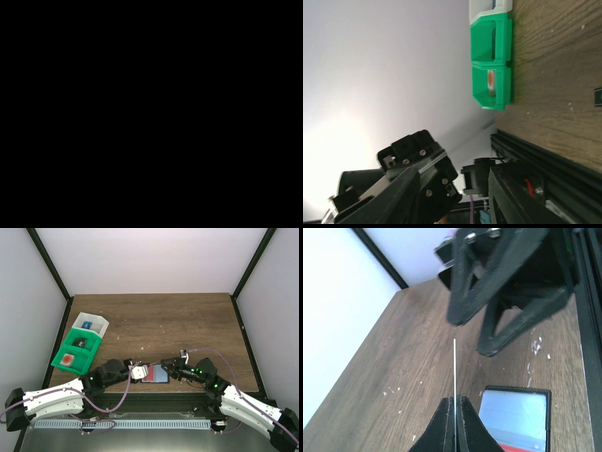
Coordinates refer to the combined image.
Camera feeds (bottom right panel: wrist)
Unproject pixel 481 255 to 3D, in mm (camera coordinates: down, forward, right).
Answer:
(-66, 138, 20)

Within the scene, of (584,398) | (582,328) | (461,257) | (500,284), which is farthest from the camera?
(582,328)

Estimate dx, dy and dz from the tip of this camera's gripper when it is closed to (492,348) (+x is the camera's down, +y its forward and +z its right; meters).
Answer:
(-0.030, 0.048, 0.029)

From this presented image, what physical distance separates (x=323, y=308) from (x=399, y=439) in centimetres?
51.7

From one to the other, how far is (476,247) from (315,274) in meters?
0.674

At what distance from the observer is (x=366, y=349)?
657mm

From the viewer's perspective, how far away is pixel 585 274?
0.373m

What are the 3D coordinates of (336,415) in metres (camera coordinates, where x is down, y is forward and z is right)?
(0.203, 0.495, -0.321)

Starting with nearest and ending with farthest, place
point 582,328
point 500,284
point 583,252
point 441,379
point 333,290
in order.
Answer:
point 500,284 → point 582,328 → point 441,379 → point 583,252 → point 333,290

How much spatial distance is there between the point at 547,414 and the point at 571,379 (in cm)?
6.6

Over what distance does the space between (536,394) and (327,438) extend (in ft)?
1.664

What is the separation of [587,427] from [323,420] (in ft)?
2.019

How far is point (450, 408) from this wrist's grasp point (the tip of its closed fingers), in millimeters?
18

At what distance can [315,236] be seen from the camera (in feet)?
1.978

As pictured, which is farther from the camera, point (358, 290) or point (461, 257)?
point (358, 290)

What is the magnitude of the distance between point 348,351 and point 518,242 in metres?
0.713

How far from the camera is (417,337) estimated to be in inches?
21.13

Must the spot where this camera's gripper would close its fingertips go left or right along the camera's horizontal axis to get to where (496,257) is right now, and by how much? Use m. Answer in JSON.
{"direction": "right", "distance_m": 0.023}

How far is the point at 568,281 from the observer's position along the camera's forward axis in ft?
0.451

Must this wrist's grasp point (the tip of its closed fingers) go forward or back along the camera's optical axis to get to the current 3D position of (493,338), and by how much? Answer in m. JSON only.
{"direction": "forward", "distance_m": 0.052}

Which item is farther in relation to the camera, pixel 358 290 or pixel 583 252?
pixel 358 290

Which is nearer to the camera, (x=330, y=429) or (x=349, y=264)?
(x=330, y=429)

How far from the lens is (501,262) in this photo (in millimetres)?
100

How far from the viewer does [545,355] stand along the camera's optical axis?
308 mm

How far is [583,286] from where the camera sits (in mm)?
356

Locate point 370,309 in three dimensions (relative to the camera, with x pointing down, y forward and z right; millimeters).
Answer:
(-133, 752, -349)

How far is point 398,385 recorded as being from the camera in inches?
17.55
